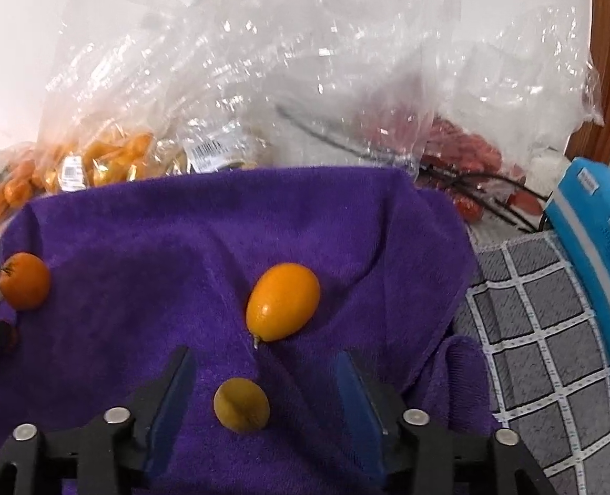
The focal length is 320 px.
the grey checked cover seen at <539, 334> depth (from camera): 15 cm
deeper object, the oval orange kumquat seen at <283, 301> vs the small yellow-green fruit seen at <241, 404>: the oval orange kumquat
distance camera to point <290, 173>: 21 cm
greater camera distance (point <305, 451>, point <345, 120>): point <345, 120>
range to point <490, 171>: 22 cm
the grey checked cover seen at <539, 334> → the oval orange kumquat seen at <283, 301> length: 15 cm
